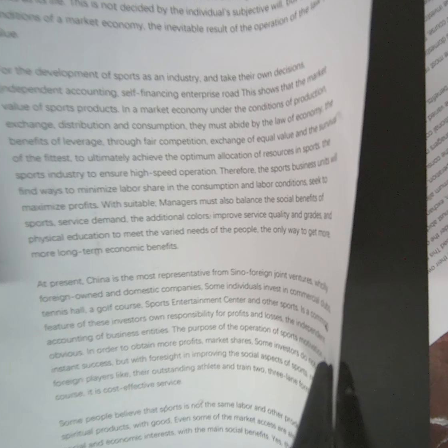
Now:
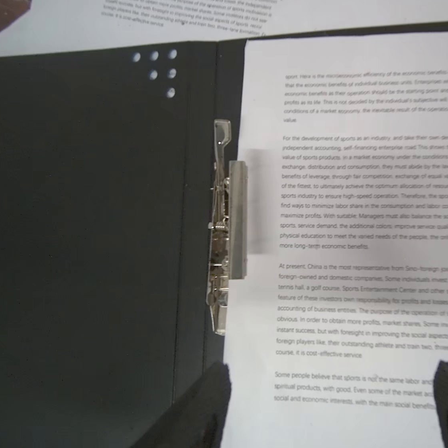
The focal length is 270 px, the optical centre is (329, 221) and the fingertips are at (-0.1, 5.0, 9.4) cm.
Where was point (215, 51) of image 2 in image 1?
out of view
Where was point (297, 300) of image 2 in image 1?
[78, 328]
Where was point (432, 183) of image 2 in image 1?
[263, 150]
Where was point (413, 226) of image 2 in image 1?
[239, 214]
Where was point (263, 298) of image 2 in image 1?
[21, 332]
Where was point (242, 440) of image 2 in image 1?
out of view
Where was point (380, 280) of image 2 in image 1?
[197, 289]
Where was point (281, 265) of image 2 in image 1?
[41, 283]
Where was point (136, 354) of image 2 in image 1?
out of view
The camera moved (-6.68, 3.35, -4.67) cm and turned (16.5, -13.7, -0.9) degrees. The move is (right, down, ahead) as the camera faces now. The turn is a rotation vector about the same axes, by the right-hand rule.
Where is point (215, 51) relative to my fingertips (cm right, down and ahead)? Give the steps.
In image 1: out of view, so can't triangulate
Depth by eye ≈ 20.8 cm
Right of the camera ≈ -8.8 cm
Down from the camera ≈ -12.3 cm
Offset = (right, down, depth) − fingertips = (-8.8, -12.3, 20.8) − (-0.1, 5.0, 9.4) = (-8.7, -17.3, 11.4) cm
Would the fingertips close on that exact spot? no
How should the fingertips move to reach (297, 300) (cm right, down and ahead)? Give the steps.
In image 1: (78, 328)
Lens distortion: small
Without the rotation = (78, 328) rotated by (-16.5, 13.7, 0.9) degrees = (149, 398)
Shift in x = 149 − 297 = -148 px
Pixels from centre = 149 − 329 = -180 px
Depth = (focal length × move right − pixels from centre × move ahead) / shift = (270 × (-6.68) − (-180) × (-4.67)) / (-148) = (-1803.6 − 840.6) / (-148) = -2644.2 / (-148) = 17.9 cm
Right of the camera ≈ -2.1 cm
Down from the camera ≈ 4.9 cm
Offset = (right, down, depth) − fingertips = (-2.1, 4.9, 17.9) − (-0.1, 5.0, 9.4) = (-2.0, -0.1, 8.5) cm
Would the fingertips close on that exact spot? no
